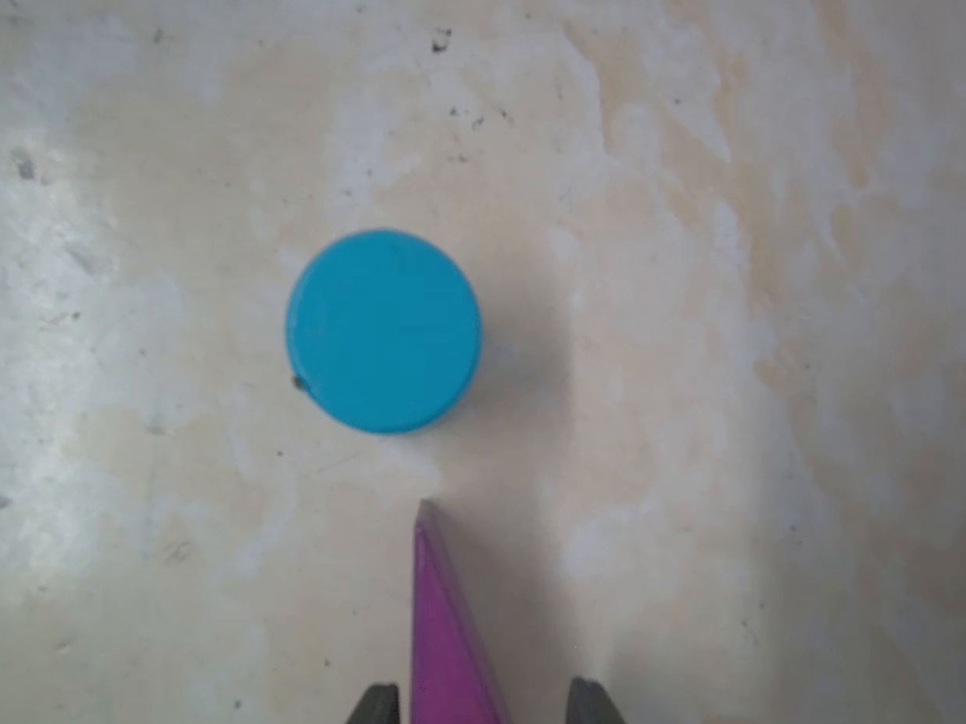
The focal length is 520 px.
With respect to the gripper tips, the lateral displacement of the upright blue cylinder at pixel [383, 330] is 17 mm left.
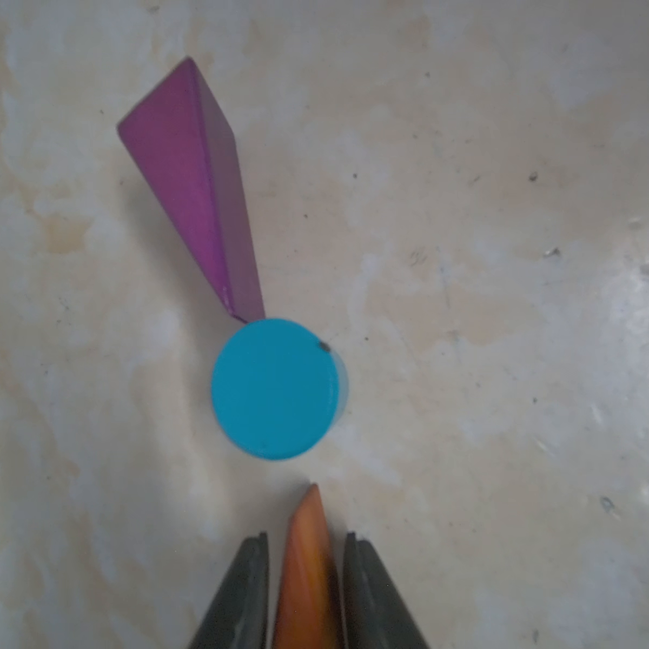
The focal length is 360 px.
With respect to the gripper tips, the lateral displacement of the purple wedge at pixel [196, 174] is 24 mm left.
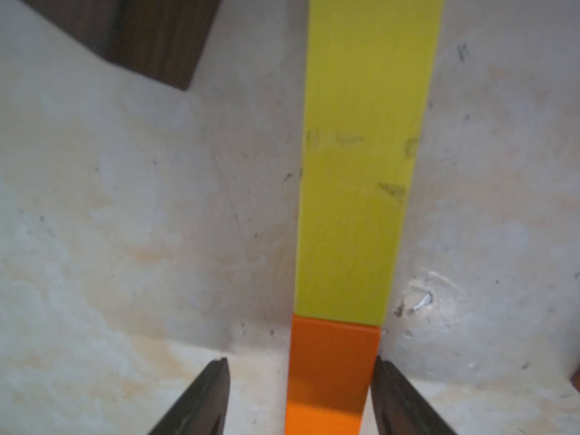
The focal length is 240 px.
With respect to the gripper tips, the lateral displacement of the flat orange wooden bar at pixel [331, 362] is 13 mm right.
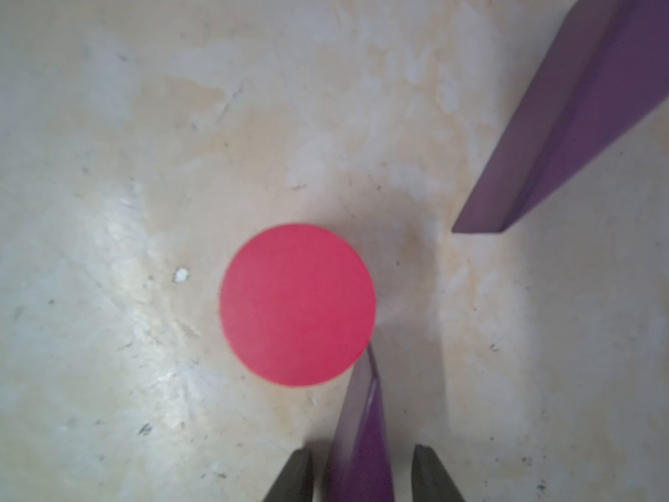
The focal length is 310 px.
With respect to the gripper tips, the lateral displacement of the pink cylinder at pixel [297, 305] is 13 mm left.
